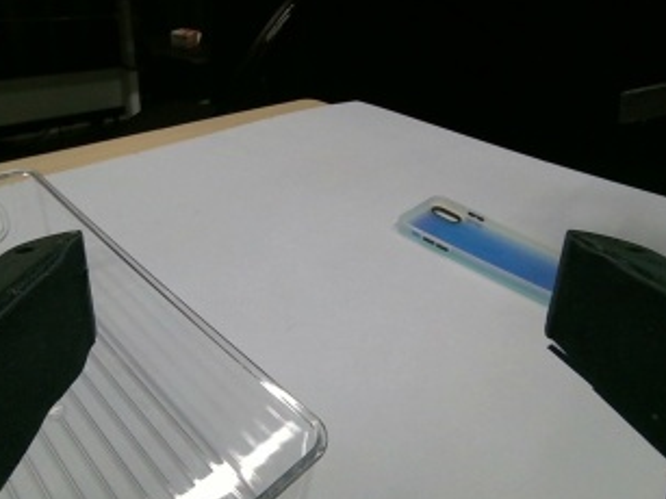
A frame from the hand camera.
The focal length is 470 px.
<question>how far is it the surface at (150, 476) to the surface at (612, 309)</question>
<answer>My estimate is 198 millimetres.</answer>
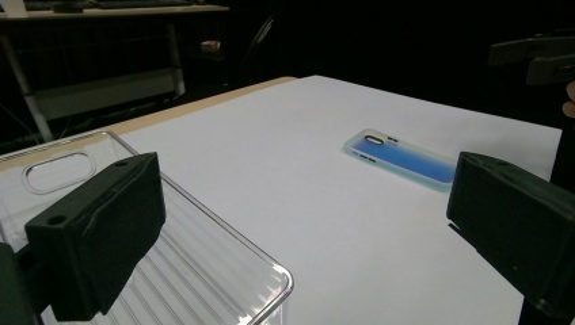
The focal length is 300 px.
<question>how far is it the surface at (510, 304) to the surface at (290, 260)</question>
<answer>My estimate is 168 millimetres.</answer>
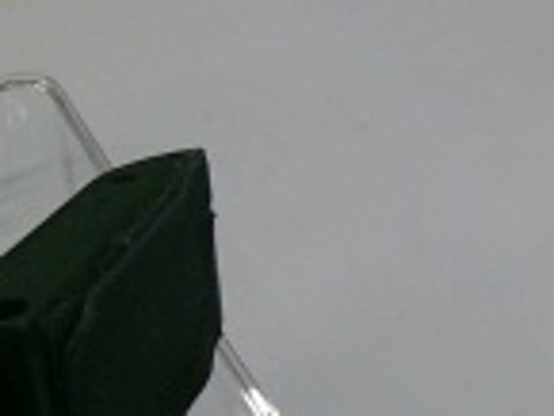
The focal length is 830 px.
<question>how far is it the surface at (513, 24) to the surface at (196, 47)</question>
<answer>My estimate is 167 millimetres.</answer>
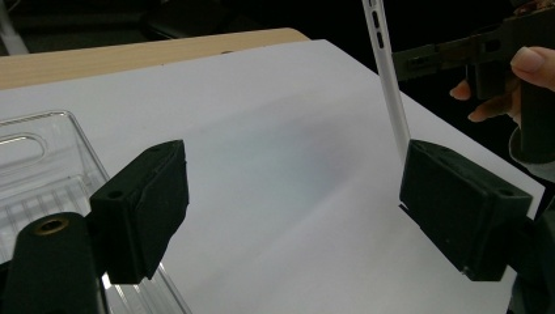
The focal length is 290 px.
<question>how far is it the surface at (176, 212) to the surface at (64, 92)</question>
<answer>My estimate is 329 millimetres.</answer>
